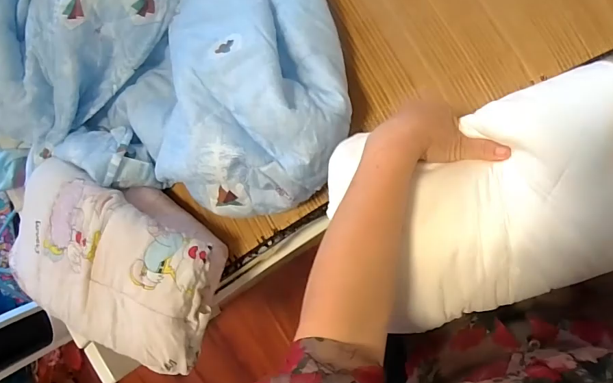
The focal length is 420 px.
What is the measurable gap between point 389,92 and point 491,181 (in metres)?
0.258

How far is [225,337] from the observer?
48.78 inches

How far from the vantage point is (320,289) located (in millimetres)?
324

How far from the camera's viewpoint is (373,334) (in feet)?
0.998

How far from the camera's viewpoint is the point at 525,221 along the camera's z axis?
35.3 cm

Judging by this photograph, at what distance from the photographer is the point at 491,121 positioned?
39.7 centimetres

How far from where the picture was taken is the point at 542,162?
344 millimetres

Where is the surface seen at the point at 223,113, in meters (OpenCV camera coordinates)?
(-0.107, -0.099, 0.521)

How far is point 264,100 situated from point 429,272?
10.72 inches

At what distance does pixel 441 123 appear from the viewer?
398 mm

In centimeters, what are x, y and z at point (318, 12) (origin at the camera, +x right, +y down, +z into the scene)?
(0.2, -25.0, 55.8)

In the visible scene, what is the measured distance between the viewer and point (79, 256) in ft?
1.909

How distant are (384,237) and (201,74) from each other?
346 mm

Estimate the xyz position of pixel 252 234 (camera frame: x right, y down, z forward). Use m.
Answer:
(-0.089, 0.066, 0.685)

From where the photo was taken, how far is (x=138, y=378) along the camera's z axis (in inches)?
53.89

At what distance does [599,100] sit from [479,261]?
19.4 cm
